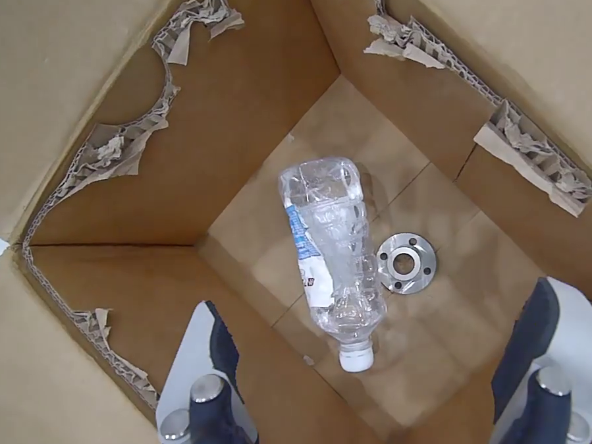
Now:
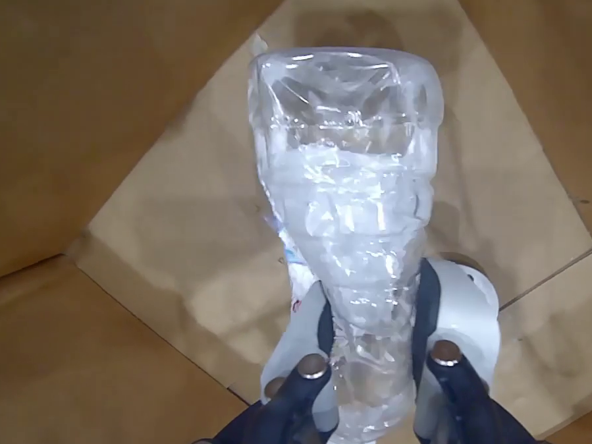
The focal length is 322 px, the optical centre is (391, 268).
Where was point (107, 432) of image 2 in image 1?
hidden
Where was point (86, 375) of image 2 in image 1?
[201, 289]
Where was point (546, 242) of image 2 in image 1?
[448, 210]
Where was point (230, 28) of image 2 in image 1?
[277, 129]
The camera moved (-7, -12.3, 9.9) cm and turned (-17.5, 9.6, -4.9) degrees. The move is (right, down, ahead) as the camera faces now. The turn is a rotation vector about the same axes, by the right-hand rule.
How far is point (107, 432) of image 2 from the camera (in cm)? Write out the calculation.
Match in image 1: hidden, so can't triangulate
Depth by eye ~ 12.7 cm
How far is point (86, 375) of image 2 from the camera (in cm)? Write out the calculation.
Match in image 1: (201, 289)
Lens distortion: too large to triangulate
Depth by eye ~ 13.4 cm
